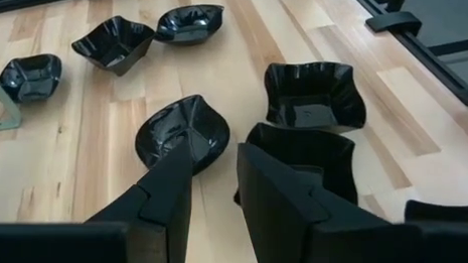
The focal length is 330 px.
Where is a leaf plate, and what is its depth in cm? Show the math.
Position in the image: (185, 132)
Endpoints: (148, 167), (216, 110)
Apparent span = √((216 - 148)² + (167 - 110)²) = 89 px
True span ≈ 8.8 cm
Distance = focal length × true span / apparent span = 330 × 8.8 / 89 = 32.6 cm
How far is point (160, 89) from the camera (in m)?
0.399
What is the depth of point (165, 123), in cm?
32.7
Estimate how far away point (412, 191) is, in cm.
27.0
